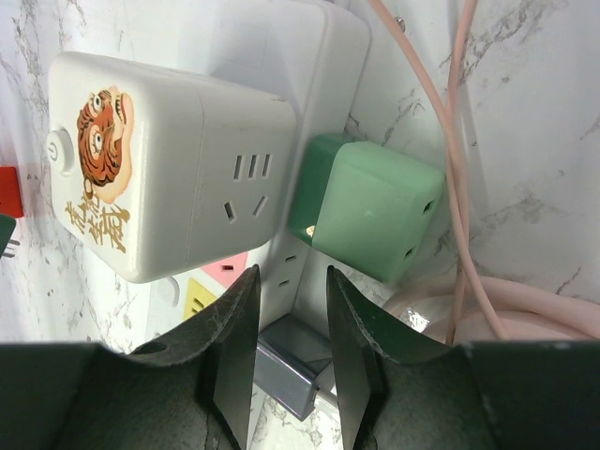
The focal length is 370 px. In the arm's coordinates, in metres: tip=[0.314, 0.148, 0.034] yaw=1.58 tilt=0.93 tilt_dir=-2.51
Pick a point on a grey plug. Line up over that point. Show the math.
Grey plug: at (292, 367)
Going straight down, the gripper lands at: (326, 264)
Offset right in the picture ≈ 0.001 m
Offset up in the picture ≈ -0.039 m
Picture right, in the arm's axes = (cos(yaw), sin(yaw)) = (cos(1.58), sin(1.58)) = (-0.009, 1.000)
Picture up, in the arm's axes = (-sin(yaw), cos(yaw)) = (-1.000, -0.009)
Move = offset right · picture right + offset up · picture up = 0.001 · (-0.009, 1.000) + (-0.039) · (-1.000, -0.009) = (0.039, 0.001) m
Target = tip + move = (0.314, 0.148) + (0.039, 0.001) = (0.353, 0.149) m
Distance to move = √(0.039² + 0.001²) = 0.039 m
Lined up to begin with (within 0.02 m)? 0.039 ≥ 0.02, so no
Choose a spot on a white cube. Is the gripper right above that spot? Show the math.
White cube: at (141, 169)
Going straight down, the gripper lands at: (326, 264)
Offset right in the picture ≈ 0.005 m (measured parallel to the ground, though from here the point appears left of the landing spot)
Offset up in the picture ≈ 0.043 m
Picture right, in the arm's axes = (cos(yaw), sin(yaw)) = (cos(1.58), sin(1.58)) = (-0.009, 1.000)
Picture up, in the arm's axes = (-sin(yaw), cos(yaw)) = (-1.000, -0.009)
Move = offset right · picture right + offset up · picture up = 0.005 · (-0.009, 1.000) + 0.043 · (-1.000, -0.009) = (-0.043, 0.005) m
Target = tip + move = (0.314, 0.148) + (-0.043, 0.005) = (0.271, 0.153) m
Distance to move = √((-0.043)² + 0.005²) = 0.043 m
Lined up (within 0.02 m)? 0.043 ≥ 0.02, so no
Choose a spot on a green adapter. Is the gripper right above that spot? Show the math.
Green adapter: at (375, 211)
Going straight down, the gripper lands at: (326, 264)
Offset right in the picture ≈ 0.037 m
Offset up in the picture ≈ 0.030 m
Picture right, in the arm's axes = (cos(yaw), sin(yaw)) = (cos(1.58), sin(1.58)) = (-0.009, 1.000)
Picture up, in the arm's axes = (-sin(yaw), cos(yaw)) = (-1.000, -0.009)
Move = offset right · picture right + offset up · picture up = 0.037 · (-0.009, 1.000) + 0.030 · (-1.000, -0.009) = (-0.030, 0.037) m
Target = tip + move = (0.314, 0.148) + (-0.030, 0.037) = (0.284, 0.185) m
Distance to move = √((-0.030)² + 0.037²) = 0.048 m
Lined up (within 0.02 m)? 0.048 ≥ 0.02, so no
